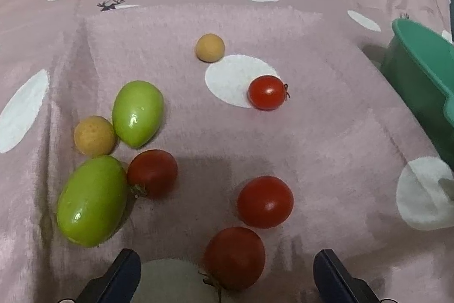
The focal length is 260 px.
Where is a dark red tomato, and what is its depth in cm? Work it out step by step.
Position in the image: (266, 200)
Edge pixels: (237, 202), (293, 202)
Span in pixels = 293 − 237 = 56 px
Actual span ≈ 3.1 cm
Distance from the camera = focal length × actual span ÷ span in pixels = 260 × 3.1 ÷ 56 = 14.4 cm
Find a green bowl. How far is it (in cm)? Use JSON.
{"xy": [425, 86], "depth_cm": 16.1}
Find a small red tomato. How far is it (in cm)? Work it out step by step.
Position in the image: (268, 93)
Edge pixels: (254, 79), (280, 105)
Span in pixels = √((280 − 254)² + (105 − 79)²) = 37 px
Actual span ≈ 2.8 cm
Distance from the camera = focal length × actual span ÷ span in pixels = 260 × 2.8 ÷ 37 = 19.7 cm
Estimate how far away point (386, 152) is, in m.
0.180
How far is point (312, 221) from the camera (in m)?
0.157
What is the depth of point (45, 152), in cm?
12.6
